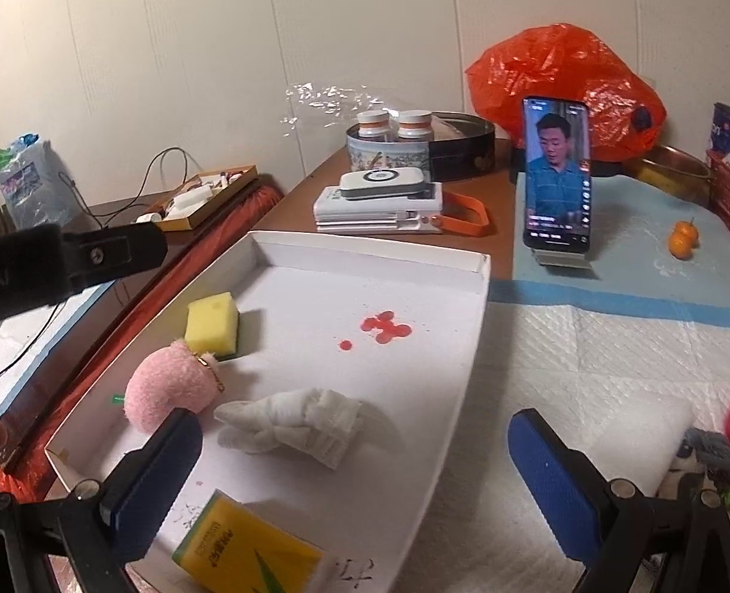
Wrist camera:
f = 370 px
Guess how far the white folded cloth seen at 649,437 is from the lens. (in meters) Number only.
0.181
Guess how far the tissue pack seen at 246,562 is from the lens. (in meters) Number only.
0.136
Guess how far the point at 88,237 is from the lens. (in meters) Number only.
0.086
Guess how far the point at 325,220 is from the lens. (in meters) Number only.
0.424
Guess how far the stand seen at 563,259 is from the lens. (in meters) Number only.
0.326
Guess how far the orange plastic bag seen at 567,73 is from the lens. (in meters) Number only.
0.395
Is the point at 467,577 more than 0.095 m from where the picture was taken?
Yes
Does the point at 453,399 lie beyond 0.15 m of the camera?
Yes
